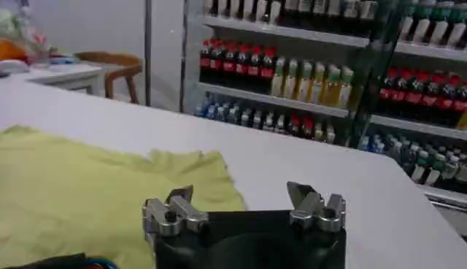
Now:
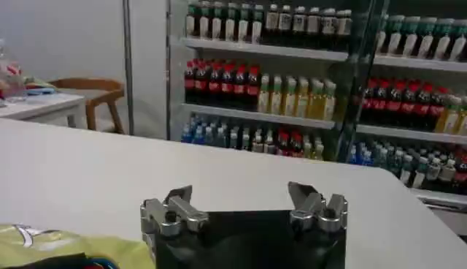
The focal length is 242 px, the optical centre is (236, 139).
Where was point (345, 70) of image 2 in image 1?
[365, 57]
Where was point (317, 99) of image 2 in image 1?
[333, 85]
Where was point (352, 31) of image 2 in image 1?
[376, 15]
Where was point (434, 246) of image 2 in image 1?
[420, 229]
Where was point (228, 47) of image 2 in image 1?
[245, 27]
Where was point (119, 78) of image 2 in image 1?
[137, 54]
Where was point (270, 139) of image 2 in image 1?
[281, 124]
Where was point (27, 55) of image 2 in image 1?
[54, 28]
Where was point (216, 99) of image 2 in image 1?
[230, 79]
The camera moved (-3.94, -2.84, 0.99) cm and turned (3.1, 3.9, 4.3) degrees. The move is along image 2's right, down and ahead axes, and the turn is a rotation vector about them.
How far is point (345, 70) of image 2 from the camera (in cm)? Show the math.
In image 1: (365, 57)
Lens distortion: small
Corrected for the turn = (365, 57) rotated by (-3.1, -3.9, -4.3) degrees = (337, 65)
Shift in x = 337 − 345 = -8 px, too small to triangulate
Depth by eye ≈ 125.0 cm
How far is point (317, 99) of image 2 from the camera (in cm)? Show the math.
In image 1: (333, 85)
Lens distortion: small
Corrected for the turn = (333, 85) rotated by (-3.1, -3.9, -4.3) degrees = (310, 93)
Shift in x = 310 − 317 = -7 px, too small to triangulate
Depth by eye ≈ 132.0 cm
